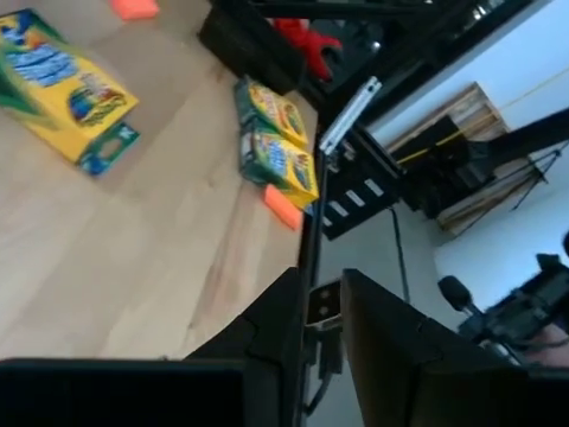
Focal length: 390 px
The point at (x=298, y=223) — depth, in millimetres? The depth is 440 millimetres.
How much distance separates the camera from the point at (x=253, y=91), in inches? About 18.8 inches.
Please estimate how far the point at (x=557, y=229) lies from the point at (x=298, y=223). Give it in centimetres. Roughly 317.7 centimetres in a straight line.
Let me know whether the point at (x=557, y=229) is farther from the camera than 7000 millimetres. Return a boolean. false
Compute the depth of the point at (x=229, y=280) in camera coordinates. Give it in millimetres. 327 millimetres.
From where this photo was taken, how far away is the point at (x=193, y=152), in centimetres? Approximately 37.9 centimetres.
